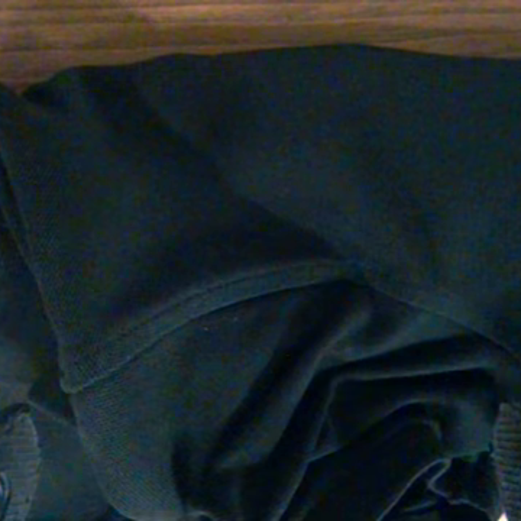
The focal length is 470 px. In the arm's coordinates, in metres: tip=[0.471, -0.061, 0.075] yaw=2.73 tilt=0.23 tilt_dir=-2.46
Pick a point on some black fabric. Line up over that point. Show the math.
Black fabric: at (340, 245)
Where the gripper would land: (250, 334)
Offset right in the image: about 0.029 m
Offset up in the image: about 0.024 m
Image right, in the arm's axes = (cos(yaw), sin(yaw)) = (cos(2.73), sin(2.73)) = (-0.916, 0.400)
Image up, in the arm's axes = (-sin(yaw), cos(yaw)) = (-0.400, -0.916)
Move = offset right * image right + offset up * image up = 0.029 * (-0.916, 0.400) + 0.024 * (-0.400, -0.916) = (-0.036, -0.010) m
Target = tip + move = (0.471, -0.061) + (-0.036, -0.010) = (0.435, -0.071) m
Distance to move = sqrt((-0.036)^2 + (-0.010)^2) = 0.037 m
Lined up before the move (within 0.02 m)? 0.037 >= 0.02, so no
